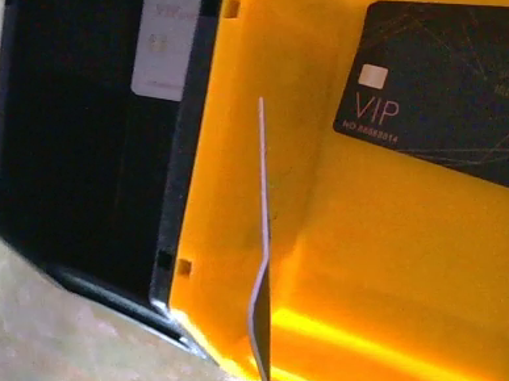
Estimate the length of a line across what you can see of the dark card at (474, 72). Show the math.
Physical span ≈ 6.1 cm
Endpoints: (447, 167), (494, 7)
Span in pixels = √((494 − 447)² + (167 − 7)²) = 167 px
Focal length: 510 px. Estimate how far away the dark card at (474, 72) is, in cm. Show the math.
Depth = focal length × physical span / span in pixels = 510 × 6.1 / 167 = 18.6 cm
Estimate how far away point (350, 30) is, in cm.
21.3
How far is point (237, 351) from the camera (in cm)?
20.6
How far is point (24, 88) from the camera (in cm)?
23.6
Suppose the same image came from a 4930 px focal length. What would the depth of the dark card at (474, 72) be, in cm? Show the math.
Depth = focal length × physical span / span in pixels = 4930 × 6.1 / 167 = 180.1 cm
